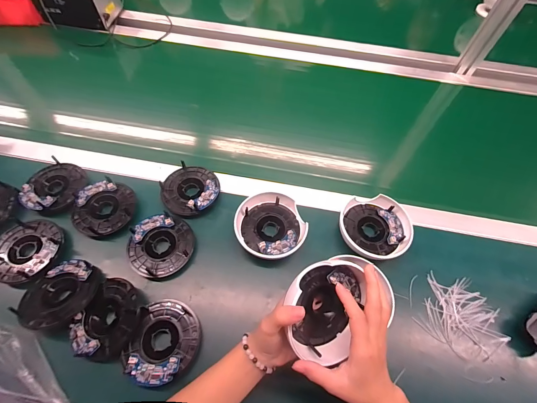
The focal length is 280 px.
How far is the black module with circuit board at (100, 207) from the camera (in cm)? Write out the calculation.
Endpoints: (73, 207), (136, 207)
True size ~ 10.8 cm
Apparent size = 136 - 73 = 63 px
Distance = focal length * true size / apparent size = 280 * 10.8 / 63 = 48.0 cm
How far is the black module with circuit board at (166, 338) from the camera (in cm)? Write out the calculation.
Endpoints: (184, 303), (140, 386)
True size ~ 12.9 cm
Apparent size = sqrt((184 - 140)**2 + (386 - 303)**2) = 94 px
Distance = focal length * true size / apparent size = 280 * 12.9 / 94 = 38.4 cm
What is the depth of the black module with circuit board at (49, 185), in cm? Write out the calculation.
Endpoints: (74, 164), (33, 210)
True size ~ 10.8 cm
Apparent size = sqrt((74 - 33)**2 + (210 - 164)**2) = 62 px
Distance = focal length * true size / apparent size = 280 * 10.8 / 62 = 48.8 cm
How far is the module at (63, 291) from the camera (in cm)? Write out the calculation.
Endpoints: (90, 263), (27, 328)
True size ~ 12.8 cm
Apparent size = sqrt((90 - 27)**2 + (328 - 263)**2) = 91 px
Distance = focal length * true size / apparent size = 280 * 12.8 / 91 = 39.4 cm
